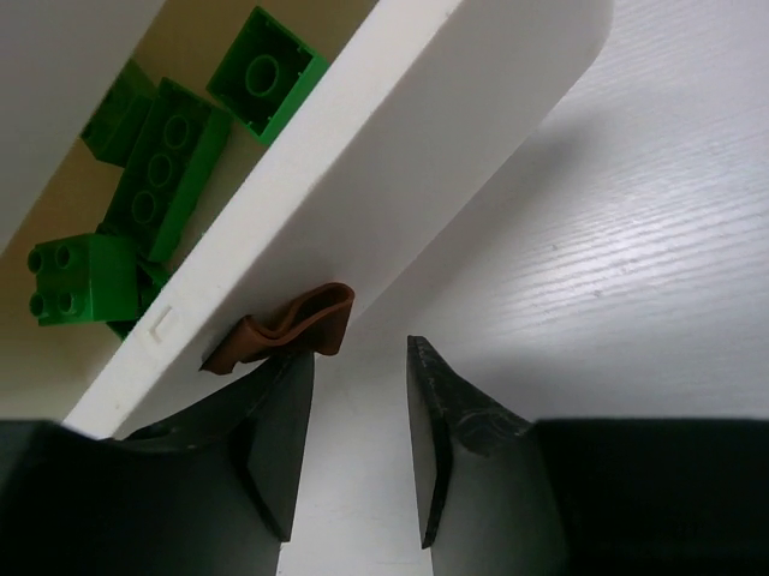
If this photo were mirrored by mistake, on which side of the green brick located at (268,72) would the lego located at (84,273) appear, left or right?

Right

If the green brick located at (268,72)'s image x-coordinate (increasing rightward) were mistakenly reported using the lego located at (84,273)'s, would the value be too small or too large?

Too small

